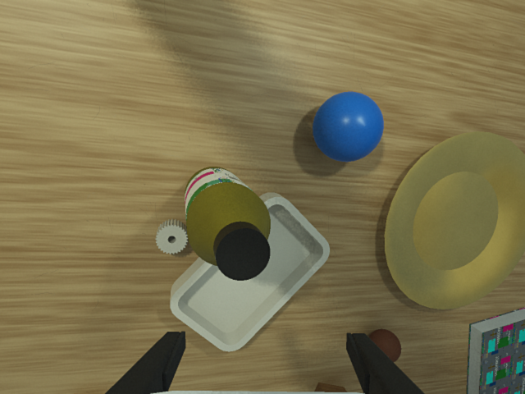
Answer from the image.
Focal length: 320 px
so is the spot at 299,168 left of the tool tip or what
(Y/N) N
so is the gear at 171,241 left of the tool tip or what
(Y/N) Y
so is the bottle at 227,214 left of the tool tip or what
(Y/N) Y
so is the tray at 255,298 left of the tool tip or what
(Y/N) Y
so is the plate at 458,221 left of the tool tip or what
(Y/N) N
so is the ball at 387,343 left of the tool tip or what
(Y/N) N
